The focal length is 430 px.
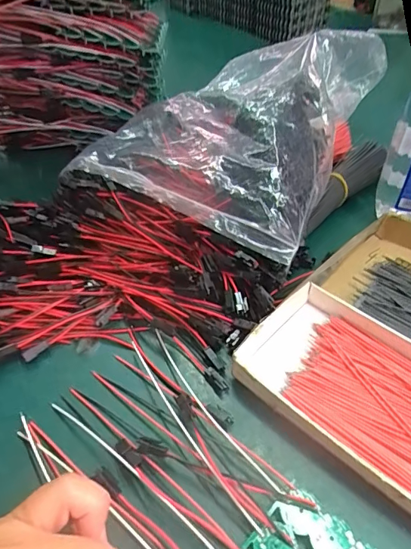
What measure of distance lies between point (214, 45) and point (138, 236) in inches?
25.40

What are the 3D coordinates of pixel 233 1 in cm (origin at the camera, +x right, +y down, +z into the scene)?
(5.0, -47.9, 76.4)

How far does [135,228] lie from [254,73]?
25.4 cm

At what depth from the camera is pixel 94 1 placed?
1.321ft

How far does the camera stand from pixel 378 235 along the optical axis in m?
0.374

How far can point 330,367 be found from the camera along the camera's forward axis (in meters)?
0.284

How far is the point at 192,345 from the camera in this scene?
0.310m

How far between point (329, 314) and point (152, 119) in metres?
0.233

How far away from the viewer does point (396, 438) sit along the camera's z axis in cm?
25.1

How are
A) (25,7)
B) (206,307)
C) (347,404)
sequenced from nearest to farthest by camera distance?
1. (347,404)
2. (206,307)
3. (25,7)

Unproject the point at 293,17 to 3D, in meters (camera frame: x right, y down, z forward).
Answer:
(0.140, -0.409, 0.690)

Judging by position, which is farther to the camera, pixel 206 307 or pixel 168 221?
pixel 168 221

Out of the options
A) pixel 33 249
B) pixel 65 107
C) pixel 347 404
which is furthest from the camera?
pixel 65 107

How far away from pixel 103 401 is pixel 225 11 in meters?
0.763

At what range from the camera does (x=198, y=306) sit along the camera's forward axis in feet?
1.024

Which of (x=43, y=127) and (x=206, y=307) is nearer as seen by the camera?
(x=206, y=307)

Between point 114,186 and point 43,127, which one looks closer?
point 114,186

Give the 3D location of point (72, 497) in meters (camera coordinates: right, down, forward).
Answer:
(-0.057, 0.096, 0.188)

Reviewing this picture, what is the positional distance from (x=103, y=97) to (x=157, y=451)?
36.5 cm

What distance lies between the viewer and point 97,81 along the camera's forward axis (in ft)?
1.476

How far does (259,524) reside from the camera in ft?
0.730

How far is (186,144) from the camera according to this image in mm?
354

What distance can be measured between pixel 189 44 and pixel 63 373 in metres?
0.793
